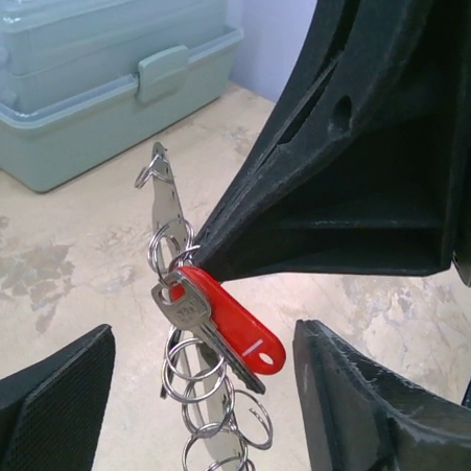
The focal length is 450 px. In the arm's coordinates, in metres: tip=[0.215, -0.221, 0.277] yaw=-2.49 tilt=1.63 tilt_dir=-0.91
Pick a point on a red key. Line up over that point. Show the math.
Red key: at (251, 338)
Going straight down, the gripper lands at: (209, 330)
Offset right in the picture ≈ 0.014 m
Offset up in the picture ≈ -0.002 m
Picture right, in the arm's axes = (cos(yaw), sin(yaw)) = (cos(-2.49), sin(-2.49)) = (-0.795, -0.606)
Picture up, in the arm's axes = (-sin(yaw), cos(yaw)) = (0.606, -0.795)
Move = offset right × picture right + offset up × picture up = 0.014 × (-0.795, -0.606) + (-0.002) × (0.606, -0.795) = (-0.012, -0.007) m
New position = tip + move = (0.215, -0.221) + (-0.012, -0.007) = (0.203, -0.228) m
Distance to move = √((-0.012)² + (-0.007)²) = 0.014 m
Lined up already (within 0.02 m)? 0.014 < 0.02, so yes
